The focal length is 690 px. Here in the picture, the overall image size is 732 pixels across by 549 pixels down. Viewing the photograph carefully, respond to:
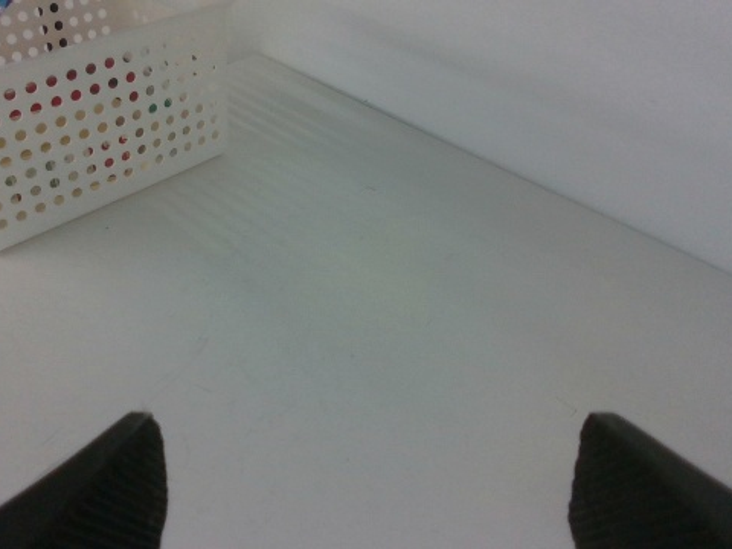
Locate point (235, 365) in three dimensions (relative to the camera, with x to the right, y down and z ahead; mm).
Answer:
(-86, 60, 448)

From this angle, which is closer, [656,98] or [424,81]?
[656,98]

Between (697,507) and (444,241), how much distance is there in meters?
0.492

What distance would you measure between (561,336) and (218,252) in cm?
26.6

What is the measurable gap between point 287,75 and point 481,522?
593 millimetres

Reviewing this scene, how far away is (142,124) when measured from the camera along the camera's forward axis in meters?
0.559

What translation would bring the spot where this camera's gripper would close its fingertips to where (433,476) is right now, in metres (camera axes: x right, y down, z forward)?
(0.038, 0.083, 0.277)

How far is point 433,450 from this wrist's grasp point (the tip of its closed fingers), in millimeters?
301

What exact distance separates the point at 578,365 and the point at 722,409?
89 mm

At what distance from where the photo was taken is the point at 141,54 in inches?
20.47

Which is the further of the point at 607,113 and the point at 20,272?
the point at 607,113

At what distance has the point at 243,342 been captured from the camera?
1.526ft

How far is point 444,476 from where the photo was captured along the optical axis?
396mm

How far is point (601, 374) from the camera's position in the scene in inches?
18.49

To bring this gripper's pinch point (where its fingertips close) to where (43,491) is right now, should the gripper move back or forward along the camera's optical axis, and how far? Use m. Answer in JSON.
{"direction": "back", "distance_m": 0.032}

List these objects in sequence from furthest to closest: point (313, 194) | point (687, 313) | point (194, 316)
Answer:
1. point (313, 194)
2. point (687, 313)
3. point (194, 316)

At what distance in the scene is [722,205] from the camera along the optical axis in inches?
21.56

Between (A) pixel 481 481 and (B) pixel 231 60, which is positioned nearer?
(A) pixel 481 481

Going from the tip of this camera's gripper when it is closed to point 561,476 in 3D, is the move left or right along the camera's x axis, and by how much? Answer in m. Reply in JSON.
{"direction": "right", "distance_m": 0.111}

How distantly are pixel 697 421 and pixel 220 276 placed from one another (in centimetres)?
33.8

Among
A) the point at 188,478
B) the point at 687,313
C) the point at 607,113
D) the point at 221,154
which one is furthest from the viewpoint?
the point at 221,154

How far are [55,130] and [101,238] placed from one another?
92 millimetres

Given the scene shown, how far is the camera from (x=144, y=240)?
1.790 ft

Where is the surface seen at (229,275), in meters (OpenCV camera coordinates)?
(-0.104, 0.001, 0.520)

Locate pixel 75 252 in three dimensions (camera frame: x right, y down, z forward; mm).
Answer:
(-226, -17, 526)

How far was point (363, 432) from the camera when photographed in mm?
415

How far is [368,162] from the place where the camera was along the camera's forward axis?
2.195 ft
